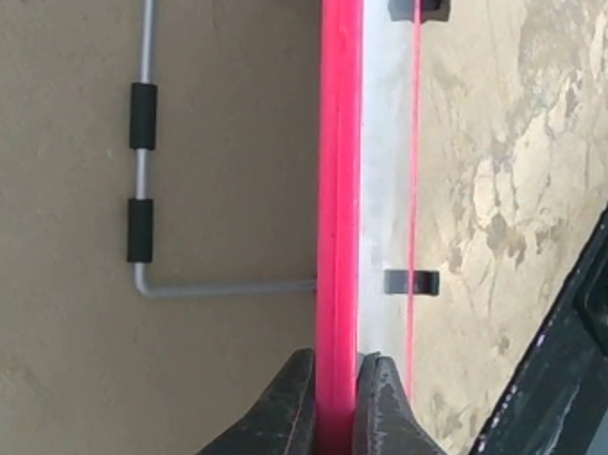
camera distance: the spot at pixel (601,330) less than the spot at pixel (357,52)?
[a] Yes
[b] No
b
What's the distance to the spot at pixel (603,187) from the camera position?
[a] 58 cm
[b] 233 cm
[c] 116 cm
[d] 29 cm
a
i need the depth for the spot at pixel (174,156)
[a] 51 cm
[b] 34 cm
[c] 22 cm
b
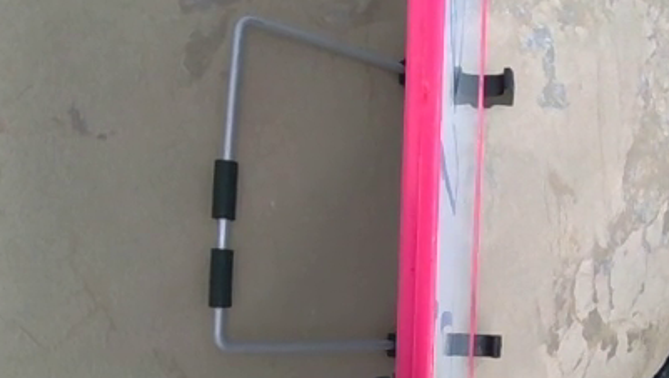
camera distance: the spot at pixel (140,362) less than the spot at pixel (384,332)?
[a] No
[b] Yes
b
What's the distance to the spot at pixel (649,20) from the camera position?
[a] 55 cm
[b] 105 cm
a
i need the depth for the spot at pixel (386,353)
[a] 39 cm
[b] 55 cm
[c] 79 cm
a
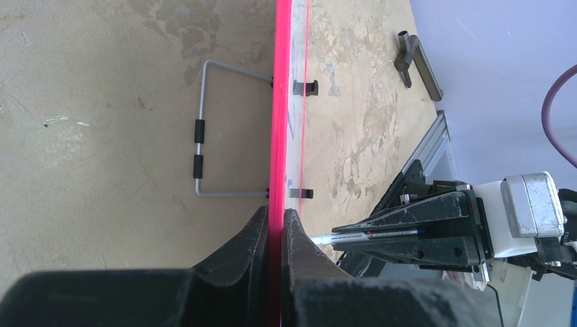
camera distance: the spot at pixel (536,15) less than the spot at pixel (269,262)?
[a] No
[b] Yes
a
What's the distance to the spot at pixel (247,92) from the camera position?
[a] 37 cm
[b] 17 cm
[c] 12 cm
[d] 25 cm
a
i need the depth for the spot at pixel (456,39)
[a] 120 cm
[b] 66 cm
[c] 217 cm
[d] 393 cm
b
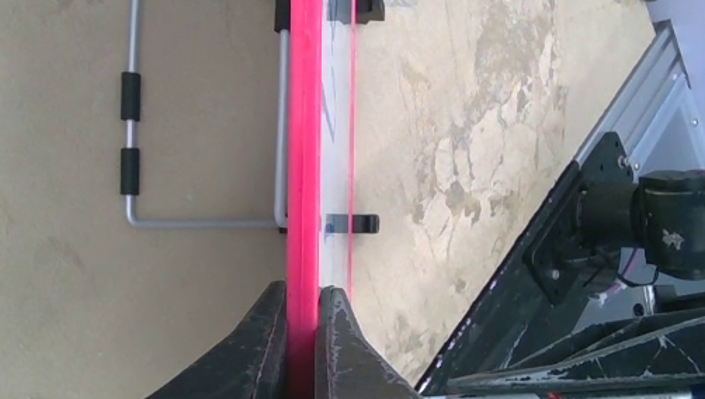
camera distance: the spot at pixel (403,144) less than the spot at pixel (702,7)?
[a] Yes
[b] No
a
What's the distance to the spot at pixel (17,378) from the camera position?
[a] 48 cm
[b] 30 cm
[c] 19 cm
b
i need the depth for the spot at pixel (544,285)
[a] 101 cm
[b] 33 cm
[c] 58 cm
c
